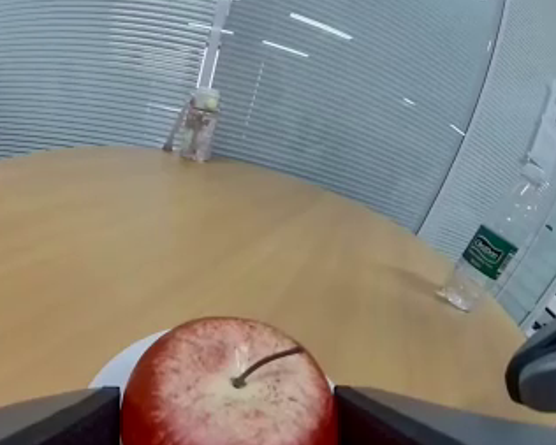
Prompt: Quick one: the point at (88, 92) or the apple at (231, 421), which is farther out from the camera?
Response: The point at (88, 92)

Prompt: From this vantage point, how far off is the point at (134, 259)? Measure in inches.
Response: 8.2 in

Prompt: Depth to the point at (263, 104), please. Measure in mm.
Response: 856 mm

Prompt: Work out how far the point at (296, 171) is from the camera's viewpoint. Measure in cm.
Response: 96.5 cm

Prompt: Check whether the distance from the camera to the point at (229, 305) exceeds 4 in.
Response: Yes

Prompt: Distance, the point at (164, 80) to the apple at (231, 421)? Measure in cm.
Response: 93.8 cm

